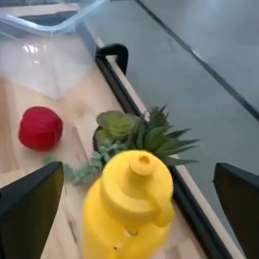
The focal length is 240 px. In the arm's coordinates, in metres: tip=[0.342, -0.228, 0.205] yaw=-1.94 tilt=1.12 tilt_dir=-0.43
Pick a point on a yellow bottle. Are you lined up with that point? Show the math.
Yellow bottle: at (128, 196)
Going straight down, the gripper lands at: (125, 216)
Error right in the picture ~ 0.001 m
Error up in the picture ~ 0.009 m
Picture right, in the arm's axes = (cos(yaw), sin(yaw)) = (cos(-1.94), sin(-1.94)) = (-0.361, -0.933)
Picture up, in the arm's axes = (-sin(yaw), cos(yaw)) = (0.933, -0.361)
Move = error right * picture right + error up * picture up = 0.001 * (-0.361, -0.933) + 0.009 * (0.933, -0.361) = (0.008, -0.004) m
Target = tip + move = (0.342, -0.228) + (0.008, -0.004) = (0.350, -0.232) m
Length of the move = sqrt(0.008**2 + (-0.004)**2) = 0.009 m
Lined up (within 0.02 m)? 0.009 < 0.02, so yes
